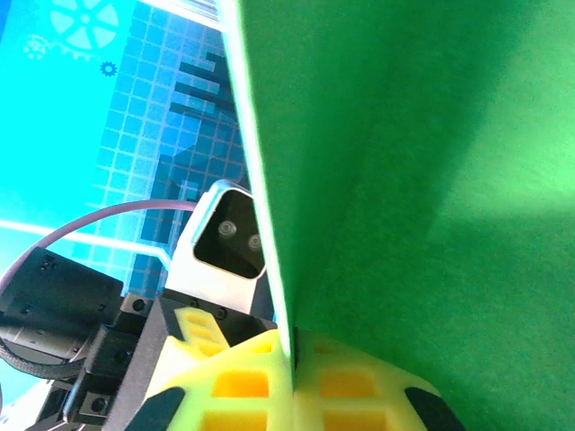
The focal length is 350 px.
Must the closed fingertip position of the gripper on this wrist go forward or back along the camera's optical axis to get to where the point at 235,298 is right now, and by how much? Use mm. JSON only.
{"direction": "forward", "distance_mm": 95}

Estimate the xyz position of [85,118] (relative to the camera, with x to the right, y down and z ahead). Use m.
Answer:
(-0.381, -0.190, 0.655)

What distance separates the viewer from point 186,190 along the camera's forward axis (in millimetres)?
722

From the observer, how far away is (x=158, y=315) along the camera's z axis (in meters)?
0.136

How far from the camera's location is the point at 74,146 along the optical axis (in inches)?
25.52

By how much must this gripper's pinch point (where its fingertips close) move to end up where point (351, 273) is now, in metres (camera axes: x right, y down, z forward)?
(0.017, -0.018, 0.013)

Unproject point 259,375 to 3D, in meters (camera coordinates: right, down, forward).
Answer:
(-0.006, 0.031, 0.069)

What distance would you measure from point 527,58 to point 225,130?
0.690 metres

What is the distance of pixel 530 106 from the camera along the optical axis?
0.100 meters

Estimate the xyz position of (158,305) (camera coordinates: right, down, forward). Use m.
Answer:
(-0.053, 0.035, 0.142)

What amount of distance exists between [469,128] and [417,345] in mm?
66

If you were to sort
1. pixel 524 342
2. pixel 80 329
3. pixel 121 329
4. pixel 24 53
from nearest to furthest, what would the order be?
pixel 524 342
pixel 121 329
pixel 80 329
pixel 24 53

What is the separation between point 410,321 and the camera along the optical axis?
4.08 inches

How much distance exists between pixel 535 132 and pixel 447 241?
1.56 inches

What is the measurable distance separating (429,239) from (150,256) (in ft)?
2.260

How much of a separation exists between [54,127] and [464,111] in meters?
0.729

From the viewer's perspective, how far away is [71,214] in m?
0.647

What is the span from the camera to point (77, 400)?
0.494ft

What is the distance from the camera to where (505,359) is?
0.318ft

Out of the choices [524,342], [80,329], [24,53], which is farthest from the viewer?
[24,53]

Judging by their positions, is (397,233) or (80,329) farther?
(80,329)

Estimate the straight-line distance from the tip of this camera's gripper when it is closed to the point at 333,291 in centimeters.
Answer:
2.1

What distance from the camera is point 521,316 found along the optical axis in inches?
3.86

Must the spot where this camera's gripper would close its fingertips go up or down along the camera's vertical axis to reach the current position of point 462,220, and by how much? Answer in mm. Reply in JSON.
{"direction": "up", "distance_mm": 34}

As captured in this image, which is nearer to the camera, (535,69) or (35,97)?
(535,69)
